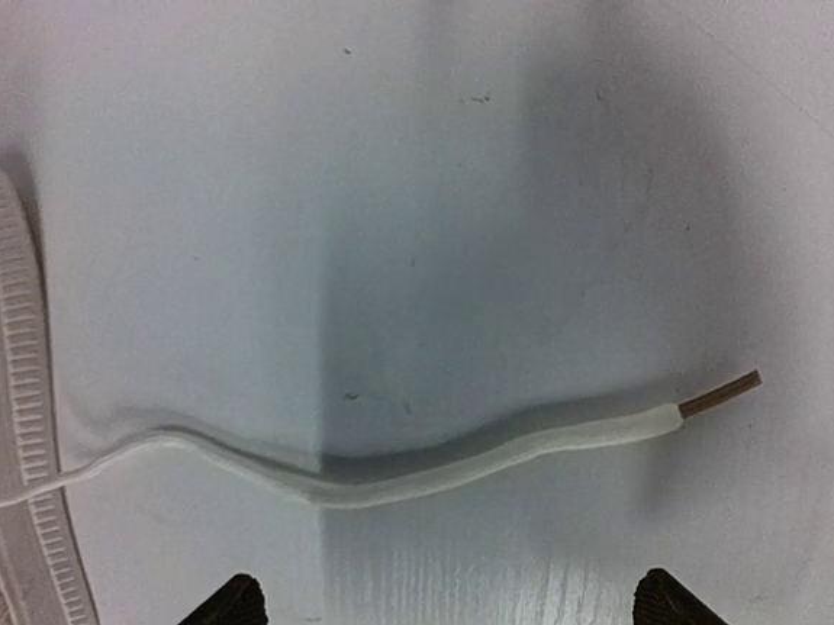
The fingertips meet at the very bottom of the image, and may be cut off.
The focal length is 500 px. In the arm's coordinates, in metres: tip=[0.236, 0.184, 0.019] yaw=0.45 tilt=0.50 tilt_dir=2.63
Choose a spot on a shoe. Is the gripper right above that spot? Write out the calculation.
Shoe: pixel (57, 617)
Going straight down, the gripper lands at: (487, 552)
Error right in the image ≈ -0.186 m
Error up in the image ≈ -0.071 m
Image right, in the arm's axes = (cos(yaw), sin(yaw)) = (cos(0.45), sin(0.45)) = (0.900, 0.435)
Image up, in the arm's axes = (-sin(yaw), cos(yaw)) = (-0.435, 0.900)
Move = error right · image right + error up · image up = -0.186 · (0.900, 0.435) + (-0.071) · (-0.435, 0.900) = (-0.137, -0.145) m
Goal = tip + move = (0.236, 0.184) + (-0.137, -0.145) = (0.099, 0.039) m
Length of the move = √((-0.137)² + (-0.145)²) = 0.199 m
Lined up (within 0.02 m)? 0.199 ≥ 0.02, so no
